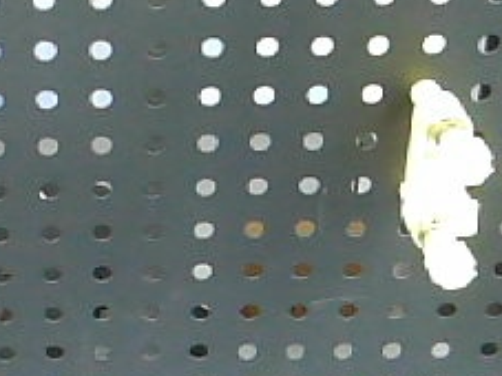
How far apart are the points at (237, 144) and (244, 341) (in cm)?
7.4
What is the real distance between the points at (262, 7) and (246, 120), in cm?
3.6
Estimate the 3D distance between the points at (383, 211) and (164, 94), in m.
0.079
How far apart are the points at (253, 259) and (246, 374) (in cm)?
4.6
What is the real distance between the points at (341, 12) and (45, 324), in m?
0.139
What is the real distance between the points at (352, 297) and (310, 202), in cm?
4.0
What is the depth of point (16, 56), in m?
0.309
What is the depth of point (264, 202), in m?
0.334
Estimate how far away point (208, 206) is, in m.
0.334
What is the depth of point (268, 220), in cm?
33.5
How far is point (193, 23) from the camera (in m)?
0.306
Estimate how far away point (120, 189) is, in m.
0.329
